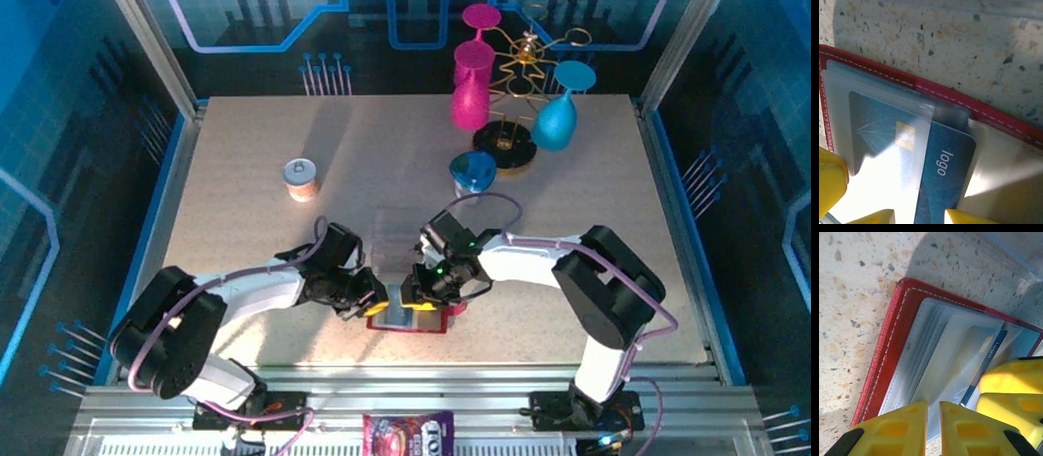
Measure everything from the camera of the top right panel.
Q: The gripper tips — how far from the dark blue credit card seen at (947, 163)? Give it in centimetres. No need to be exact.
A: 3 cm
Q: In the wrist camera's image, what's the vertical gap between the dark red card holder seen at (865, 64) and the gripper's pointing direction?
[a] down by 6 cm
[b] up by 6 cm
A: b
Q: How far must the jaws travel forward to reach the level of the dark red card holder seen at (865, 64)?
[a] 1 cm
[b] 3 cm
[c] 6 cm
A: b
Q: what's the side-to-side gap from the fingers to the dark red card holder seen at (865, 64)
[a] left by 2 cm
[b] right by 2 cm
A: a
